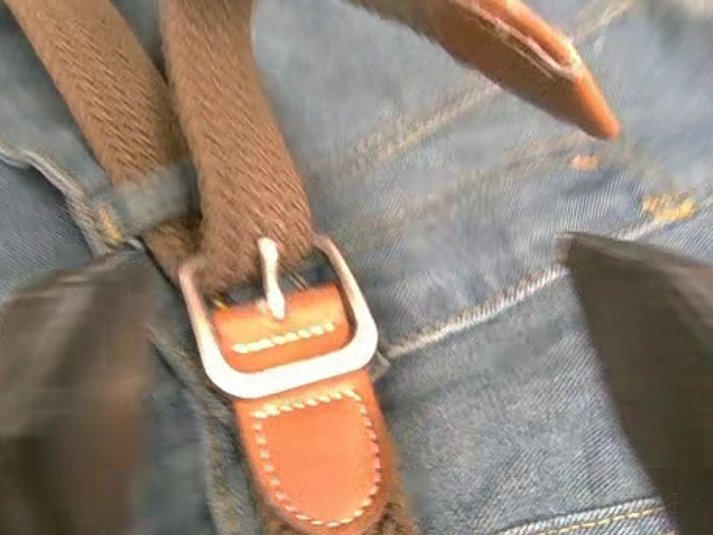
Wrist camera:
Between the silver buckle at column 271, row 279 and point column 460, row 364, the lens is nearest to the silver buckle at column 271, row 279.
In this image, the depth of point column 643, row 0 is roughly 260 mm.
The actual distance between point column 326, row 434 and the silver buckle at column 271, row 279 is close to 35 mm.
Seen from the camera, of point column 453, row 238 and point column 326, row 434 the further one is point column 453, row 238.
From where the picture was taken, point column 173, row 173 is about 150 mm away.
Looking at point column 600, row 45 and point column 91, row 207, the one further back is point column 600, row 45.
